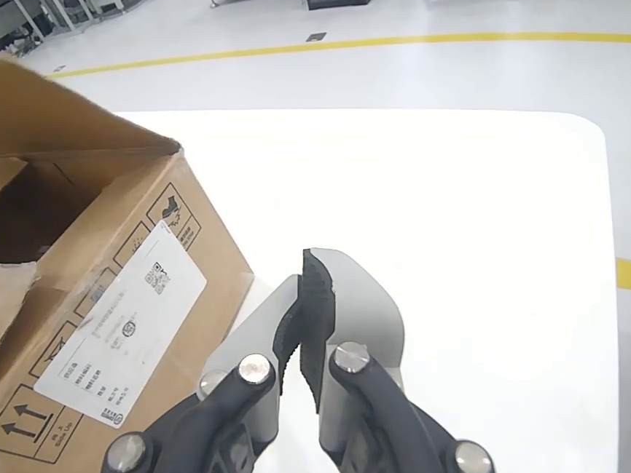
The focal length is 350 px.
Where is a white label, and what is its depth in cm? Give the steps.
Position in the image: (102, 370)
Opposite edges: (74, 409), (187, 252)
Apparent size = √((187 - 74)² + (409 - 252)²) = 193 px
Physical size ≈ 12.4 cm
Depth = focal length · physical size / apparent size = 350 · 12.4 / 193 = 22.5 cm
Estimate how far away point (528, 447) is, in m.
0.233
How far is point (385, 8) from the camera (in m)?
2.330
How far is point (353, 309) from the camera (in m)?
0.100
